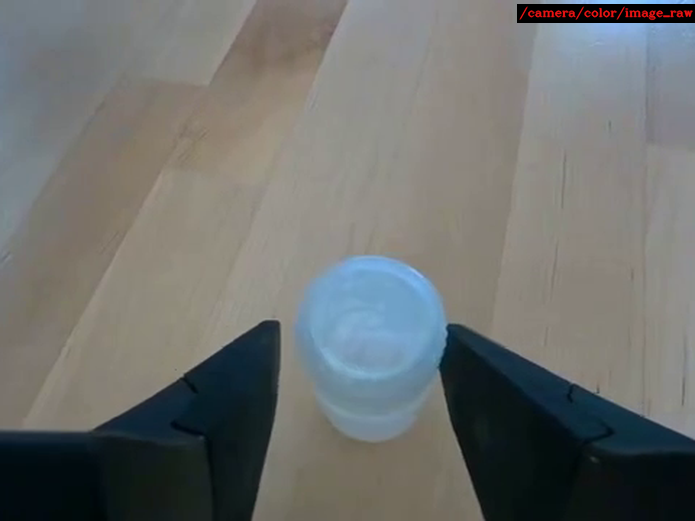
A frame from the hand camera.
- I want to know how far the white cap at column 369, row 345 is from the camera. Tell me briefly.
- 98 mm.
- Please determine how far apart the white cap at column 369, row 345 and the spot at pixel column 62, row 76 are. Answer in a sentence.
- That's roughly 224 mm.
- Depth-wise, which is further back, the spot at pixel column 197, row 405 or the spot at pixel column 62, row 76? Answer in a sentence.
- The farther one is the spot at pixel column 62, row 76.
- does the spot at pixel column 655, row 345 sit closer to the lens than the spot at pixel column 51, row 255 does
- Yes.
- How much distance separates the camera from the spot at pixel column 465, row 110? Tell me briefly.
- 203 mm, roughly.
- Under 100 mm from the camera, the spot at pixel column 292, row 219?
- No.
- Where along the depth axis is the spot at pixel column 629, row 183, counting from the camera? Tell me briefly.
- Depth: 182 mm.
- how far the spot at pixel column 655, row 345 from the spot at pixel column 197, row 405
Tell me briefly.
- 148 mm
